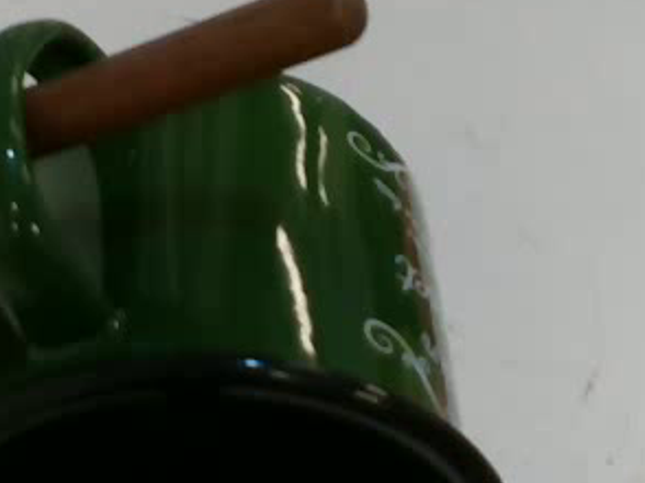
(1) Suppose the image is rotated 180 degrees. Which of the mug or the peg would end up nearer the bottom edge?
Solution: the peg
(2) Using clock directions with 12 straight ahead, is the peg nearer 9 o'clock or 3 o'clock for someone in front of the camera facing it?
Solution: 3 o'clock
